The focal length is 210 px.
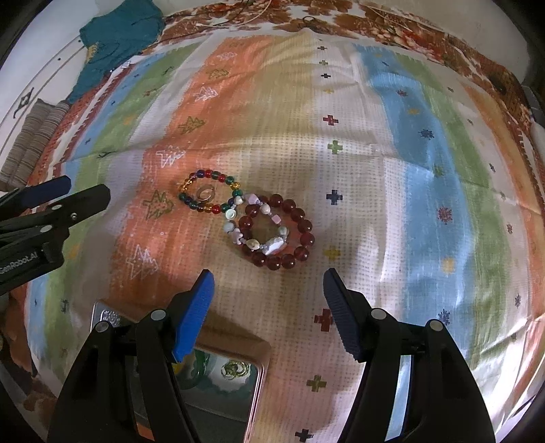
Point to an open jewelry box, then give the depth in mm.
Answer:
(217, 371), 150 mm

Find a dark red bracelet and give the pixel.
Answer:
[290, 235]

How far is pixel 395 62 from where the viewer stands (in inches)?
11.70

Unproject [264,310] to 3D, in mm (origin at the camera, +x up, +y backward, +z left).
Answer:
(-75, -170, 7)

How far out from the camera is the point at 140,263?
7.38 inches

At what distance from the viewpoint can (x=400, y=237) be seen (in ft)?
0.586

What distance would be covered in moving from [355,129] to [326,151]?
0.202 feet

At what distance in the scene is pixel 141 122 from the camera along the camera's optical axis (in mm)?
266

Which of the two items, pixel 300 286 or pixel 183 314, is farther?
pixel 300 286

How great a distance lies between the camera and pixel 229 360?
15.2cm

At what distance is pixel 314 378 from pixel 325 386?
0.039 feet

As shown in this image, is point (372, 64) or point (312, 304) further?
point (372, 64)

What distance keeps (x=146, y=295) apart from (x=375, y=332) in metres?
0.206

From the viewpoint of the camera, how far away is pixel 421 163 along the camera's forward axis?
0.199 m

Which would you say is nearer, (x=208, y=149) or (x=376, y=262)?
(x=376, y=262)

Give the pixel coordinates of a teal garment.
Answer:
(120, 37)

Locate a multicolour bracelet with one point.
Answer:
(207,192)

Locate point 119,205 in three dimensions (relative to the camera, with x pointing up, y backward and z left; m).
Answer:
(0.022, -0.211, 0.191)

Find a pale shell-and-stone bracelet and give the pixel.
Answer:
[253,221]

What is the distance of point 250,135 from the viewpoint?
22.4 centimetres

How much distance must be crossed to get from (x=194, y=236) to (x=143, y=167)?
12.4 cm

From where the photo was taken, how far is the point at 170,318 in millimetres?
73
